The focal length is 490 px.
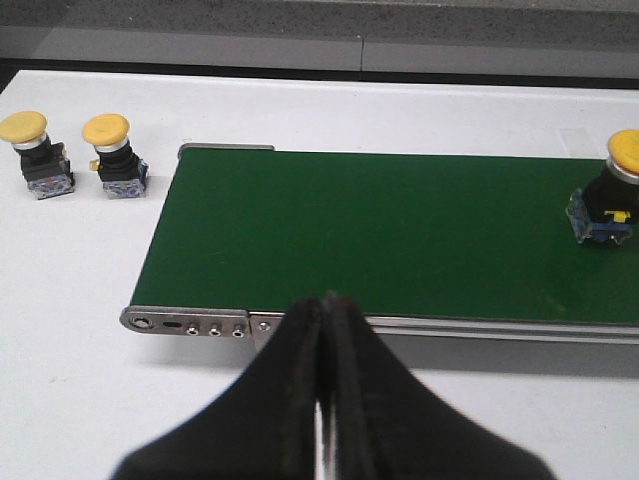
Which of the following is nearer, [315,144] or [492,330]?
[492,330]

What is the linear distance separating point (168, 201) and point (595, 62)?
1.603ft

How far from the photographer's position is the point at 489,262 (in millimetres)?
330

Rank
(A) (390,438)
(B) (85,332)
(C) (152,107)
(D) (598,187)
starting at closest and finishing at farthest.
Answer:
(A) (390,438), (D) (598,187), (B) (85,332), (C) (152,107)

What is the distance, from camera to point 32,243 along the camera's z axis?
425 mm

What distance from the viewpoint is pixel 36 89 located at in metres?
0.571

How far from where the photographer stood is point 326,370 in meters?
0.093

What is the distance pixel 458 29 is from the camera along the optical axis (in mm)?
525

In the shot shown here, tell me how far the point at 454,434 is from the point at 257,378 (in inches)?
1.17

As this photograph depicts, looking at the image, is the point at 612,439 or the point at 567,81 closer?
the point at 612,439

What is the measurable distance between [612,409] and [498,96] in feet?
1.167

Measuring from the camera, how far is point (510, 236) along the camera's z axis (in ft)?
1.131

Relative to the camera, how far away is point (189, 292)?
31.4 cm

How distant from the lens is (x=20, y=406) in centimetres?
33.3

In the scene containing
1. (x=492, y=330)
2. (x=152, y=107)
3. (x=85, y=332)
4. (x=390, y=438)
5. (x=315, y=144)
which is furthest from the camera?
(x=152, y=107)

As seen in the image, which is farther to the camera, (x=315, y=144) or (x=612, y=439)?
(x=315, y=144)

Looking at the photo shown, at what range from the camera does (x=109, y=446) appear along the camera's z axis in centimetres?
31.8

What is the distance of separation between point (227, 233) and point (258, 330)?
0.244 ft

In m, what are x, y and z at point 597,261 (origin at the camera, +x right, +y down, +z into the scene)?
(0.185, 0.029, 0.330)

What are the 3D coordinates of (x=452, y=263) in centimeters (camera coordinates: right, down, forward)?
(8.9, 3.1, 32.9)

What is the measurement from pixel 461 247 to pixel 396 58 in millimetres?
305

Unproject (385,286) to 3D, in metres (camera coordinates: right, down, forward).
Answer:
(0.042, 0.044, 0.317)

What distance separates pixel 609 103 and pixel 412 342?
0.389 meters
